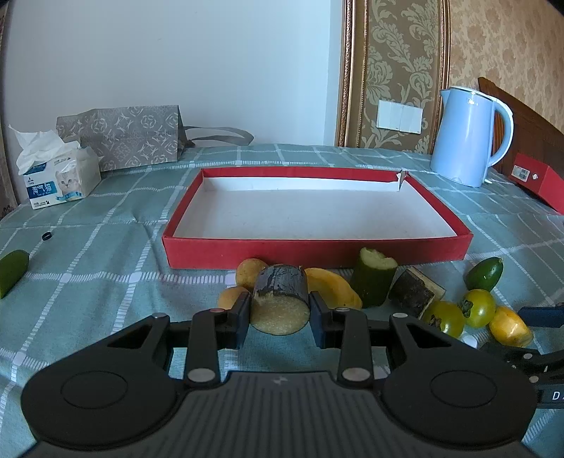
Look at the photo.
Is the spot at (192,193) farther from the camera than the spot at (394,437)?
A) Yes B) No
A) Yes

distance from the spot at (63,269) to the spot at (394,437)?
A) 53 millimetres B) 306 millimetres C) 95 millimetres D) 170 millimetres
B) 306 millimetres

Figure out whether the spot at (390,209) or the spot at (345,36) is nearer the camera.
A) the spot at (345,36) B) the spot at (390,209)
B) the spot at (390,209)

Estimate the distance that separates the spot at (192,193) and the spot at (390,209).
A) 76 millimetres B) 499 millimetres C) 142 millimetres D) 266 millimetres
D) 266 millimetres

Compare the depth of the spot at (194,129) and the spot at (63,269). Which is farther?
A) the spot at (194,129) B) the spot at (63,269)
A) the spot at (194,129)

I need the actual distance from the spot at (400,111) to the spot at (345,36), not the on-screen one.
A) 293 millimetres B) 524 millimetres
A) 293 millimetres

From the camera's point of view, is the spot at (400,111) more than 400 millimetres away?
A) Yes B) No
A) Yes

